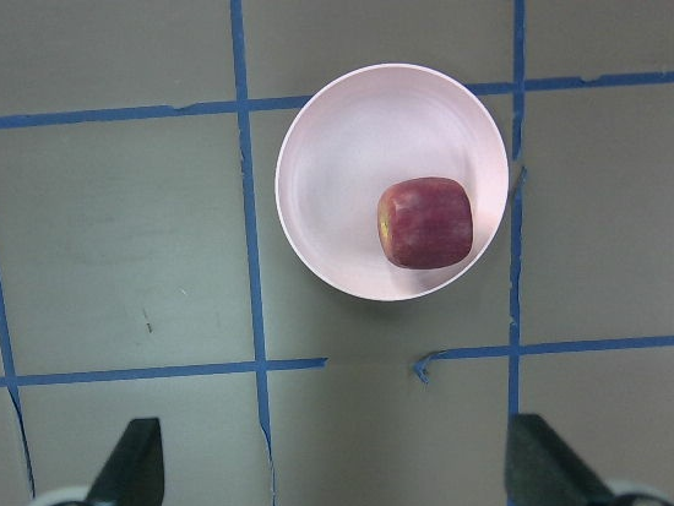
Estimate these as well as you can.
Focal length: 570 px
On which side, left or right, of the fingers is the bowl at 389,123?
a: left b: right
b
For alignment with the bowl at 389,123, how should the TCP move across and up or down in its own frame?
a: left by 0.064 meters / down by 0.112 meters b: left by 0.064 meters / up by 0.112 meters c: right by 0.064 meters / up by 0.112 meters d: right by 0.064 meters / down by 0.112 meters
c
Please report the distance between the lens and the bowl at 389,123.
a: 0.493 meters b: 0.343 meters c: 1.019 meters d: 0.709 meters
a
